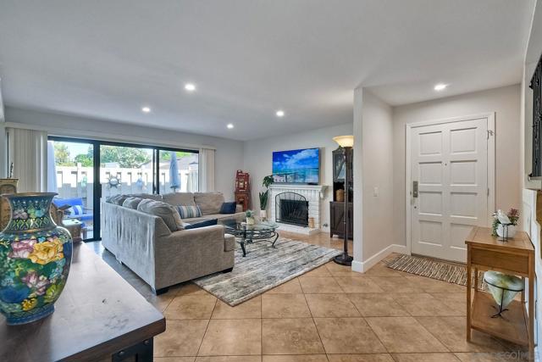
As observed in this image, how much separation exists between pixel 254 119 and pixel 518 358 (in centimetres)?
458

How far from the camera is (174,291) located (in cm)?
274

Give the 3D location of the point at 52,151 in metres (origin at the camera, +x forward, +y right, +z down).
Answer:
(4.48, -3.98, -0.54)

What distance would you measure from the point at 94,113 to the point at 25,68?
1787 millimetres

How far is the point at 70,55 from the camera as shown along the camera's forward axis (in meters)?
2.35

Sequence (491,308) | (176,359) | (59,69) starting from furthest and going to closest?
1. (59,69)
2. (491,308)
3. (176,359)

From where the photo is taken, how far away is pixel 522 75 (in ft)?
8.84

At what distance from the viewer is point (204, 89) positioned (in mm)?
3264

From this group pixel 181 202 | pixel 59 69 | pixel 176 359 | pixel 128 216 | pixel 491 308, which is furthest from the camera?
pixel 181 202

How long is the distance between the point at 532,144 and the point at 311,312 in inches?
92.6

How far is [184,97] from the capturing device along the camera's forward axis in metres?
3.58

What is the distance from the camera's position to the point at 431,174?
3686mm

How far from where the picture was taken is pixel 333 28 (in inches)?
77.1

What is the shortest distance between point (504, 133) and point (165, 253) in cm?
440

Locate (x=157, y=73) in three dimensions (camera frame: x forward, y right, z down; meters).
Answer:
(2.76, -1.27, -1.21)

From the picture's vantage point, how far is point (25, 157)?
13.2 ft

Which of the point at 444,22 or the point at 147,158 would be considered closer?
the point at 444,22

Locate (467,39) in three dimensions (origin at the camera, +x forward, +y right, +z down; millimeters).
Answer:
(2105, 1692, -1216)

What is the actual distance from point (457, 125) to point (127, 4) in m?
4.06

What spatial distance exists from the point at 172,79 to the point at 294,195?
4.07m

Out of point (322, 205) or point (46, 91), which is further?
point (322, 205)

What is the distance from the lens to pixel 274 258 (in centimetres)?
375

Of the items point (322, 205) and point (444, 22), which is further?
point (322, 205)
